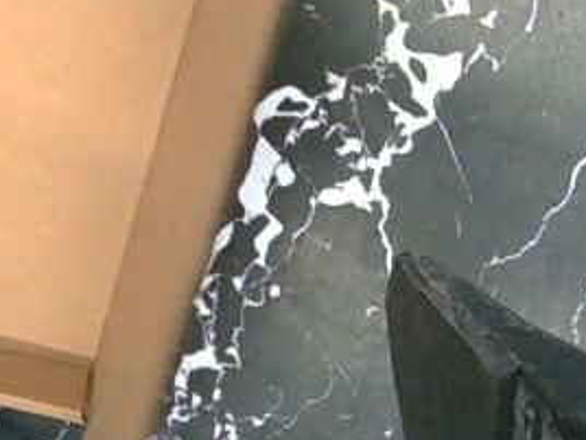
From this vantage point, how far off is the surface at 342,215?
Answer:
Approx. 34.4 centimeters
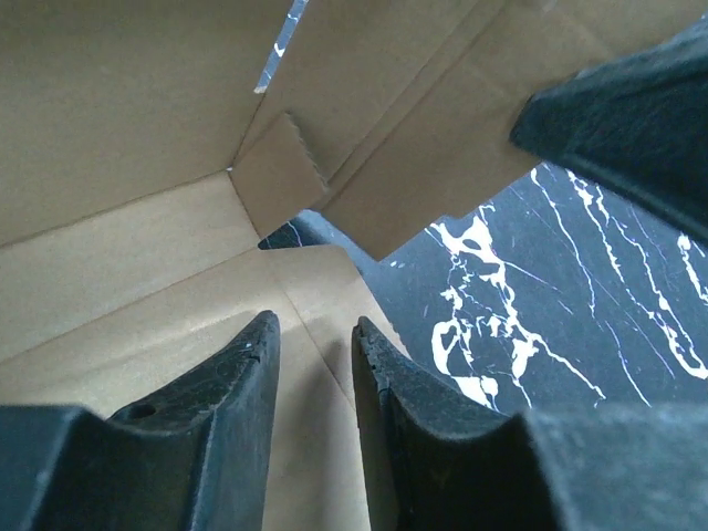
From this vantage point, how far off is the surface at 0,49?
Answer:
Approx. 6.7 centimeters
